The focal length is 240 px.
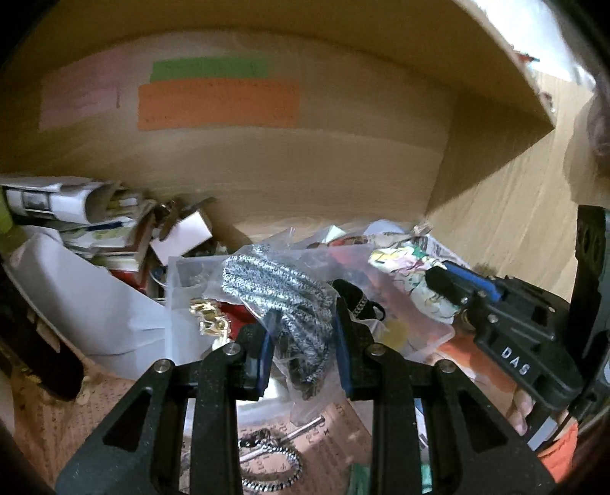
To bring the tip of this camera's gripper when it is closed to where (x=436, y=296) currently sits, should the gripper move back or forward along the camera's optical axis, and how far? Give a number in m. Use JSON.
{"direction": "forward", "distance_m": 0.020}

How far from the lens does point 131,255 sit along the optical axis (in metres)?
0.195

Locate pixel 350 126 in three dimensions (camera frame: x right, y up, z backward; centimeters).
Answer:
(6.7, 17.5, -30.8)

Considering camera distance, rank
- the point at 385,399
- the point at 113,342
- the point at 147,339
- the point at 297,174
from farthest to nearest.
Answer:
the point at 297,174, the point at 147,339, the point at 113,342, the point at 385,399

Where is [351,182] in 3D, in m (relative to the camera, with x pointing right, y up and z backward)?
(0.076, 0.103, -0.366)

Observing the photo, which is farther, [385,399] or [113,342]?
[113,342]

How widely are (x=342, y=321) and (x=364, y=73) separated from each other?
1.088 ft

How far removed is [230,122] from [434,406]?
0.316 metres

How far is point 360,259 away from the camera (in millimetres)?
316

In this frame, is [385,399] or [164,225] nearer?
[385,399]

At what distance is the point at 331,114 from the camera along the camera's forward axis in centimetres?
28.9

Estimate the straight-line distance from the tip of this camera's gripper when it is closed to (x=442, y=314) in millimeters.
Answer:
102

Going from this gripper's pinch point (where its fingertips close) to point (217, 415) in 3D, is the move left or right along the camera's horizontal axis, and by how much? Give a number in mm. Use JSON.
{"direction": "left", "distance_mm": 23}

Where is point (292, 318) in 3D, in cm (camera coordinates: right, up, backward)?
(-0.5, -3.2, -10.1)

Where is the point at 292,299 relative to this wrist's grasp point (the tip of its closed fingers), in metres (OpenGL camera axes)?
(-0.005, 0.010, 0.026)

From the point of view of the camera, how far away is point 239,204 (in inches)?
12.73

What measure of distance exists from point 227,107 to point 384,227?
1.156ft

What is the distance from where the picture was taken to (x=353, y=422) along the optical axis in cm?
17.1

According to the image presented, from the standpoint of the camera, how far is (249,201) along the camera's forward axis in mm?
326

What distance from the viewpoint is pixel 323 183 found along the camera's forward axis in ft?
1.150

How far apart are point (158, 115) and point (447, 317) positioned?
14.08 inches

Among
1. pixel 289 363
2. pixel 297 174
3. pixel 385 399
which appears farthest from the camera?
pixel 297 174

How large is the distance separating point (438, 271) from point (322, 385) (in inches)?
4.60

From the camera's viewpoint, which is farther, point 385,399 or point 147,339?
point 147,339

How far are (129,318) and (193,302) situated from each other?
9.3 cm

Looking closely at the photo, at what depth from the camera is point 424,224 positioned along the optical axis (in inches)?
18.32

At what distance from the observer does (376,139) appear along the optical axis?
0.333 metres
